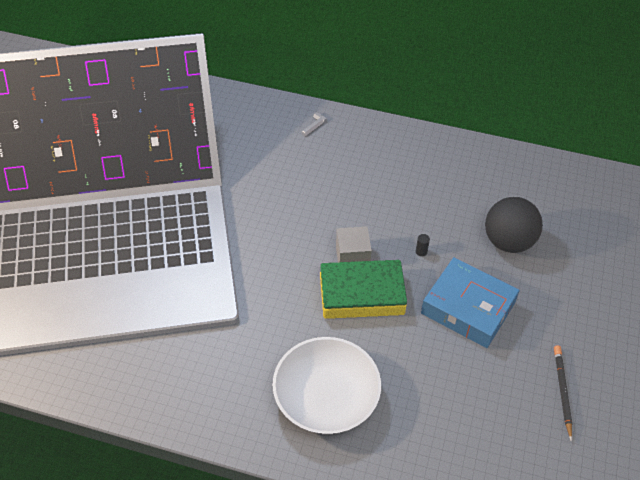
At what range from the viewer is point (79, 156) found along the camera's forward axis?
1.039m

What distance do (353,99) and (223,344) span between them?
1.331 m

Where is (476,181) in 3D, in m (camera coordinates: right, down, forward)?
(0.201, -0.075, 1.103)

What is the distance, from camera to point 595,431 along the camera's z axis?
2.920 ft

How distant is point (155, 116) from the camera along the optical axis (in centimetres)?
103.7

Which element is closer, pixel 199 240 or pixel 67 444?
pixel 199 240

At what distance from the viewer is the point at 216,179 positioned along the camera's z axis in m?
1.074

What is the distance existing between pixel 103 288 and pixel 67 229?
0.103 meters

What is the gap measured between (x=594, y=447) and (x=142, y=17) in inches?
73.70

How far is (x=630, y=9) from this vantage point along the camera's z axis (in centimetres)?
242.2

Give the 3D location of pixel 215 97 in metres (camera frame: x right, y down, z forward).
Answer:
(-0.145, -0.198, 1.194)

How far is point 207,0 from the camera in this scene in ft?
7.944

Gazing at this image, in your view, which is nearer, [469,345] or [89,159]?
[469,345]

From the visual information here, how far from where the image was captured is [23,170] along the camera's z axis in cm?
103.5

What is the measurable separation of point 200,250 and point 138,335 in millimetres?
128

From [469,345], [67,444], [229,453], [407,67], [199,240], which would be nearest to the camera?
[229,453]

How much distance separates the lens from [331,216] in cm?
106.4
